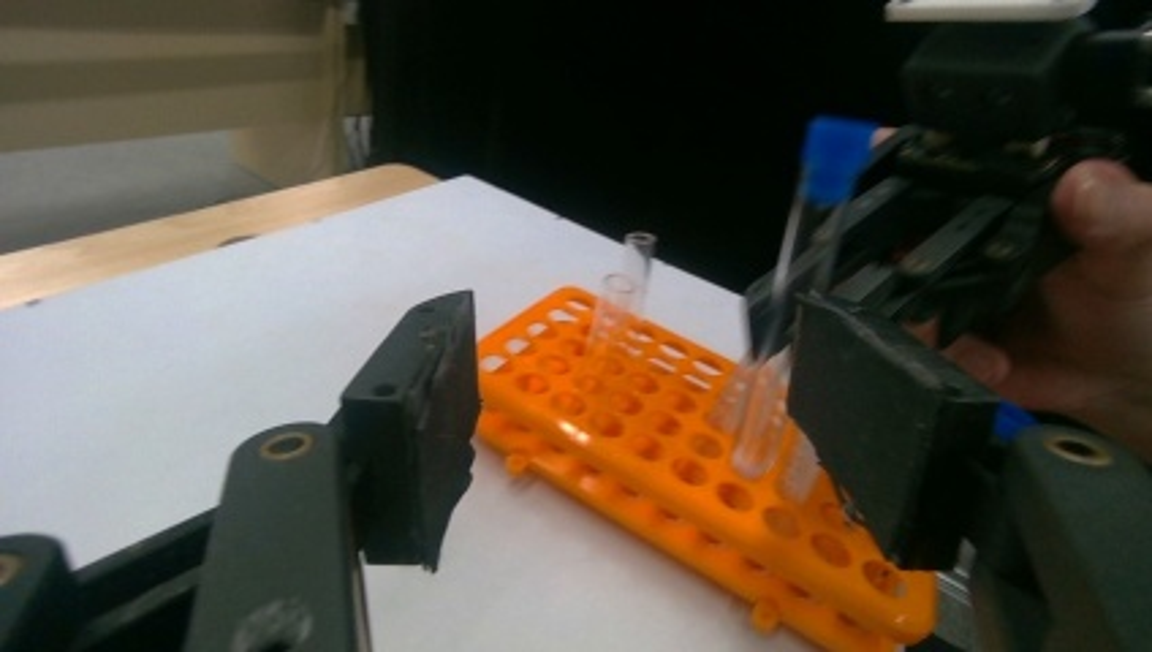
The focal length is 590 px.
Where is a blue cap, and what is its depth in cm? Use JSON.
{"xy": [838, 142], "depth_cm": 16.1}
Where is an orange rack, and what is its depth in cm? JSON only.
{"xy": [601, 427], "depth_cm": 29.8}
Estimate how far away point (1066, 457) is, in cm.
6.4
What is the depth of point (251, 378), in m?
0.336
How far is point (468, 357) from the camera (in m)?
0.097
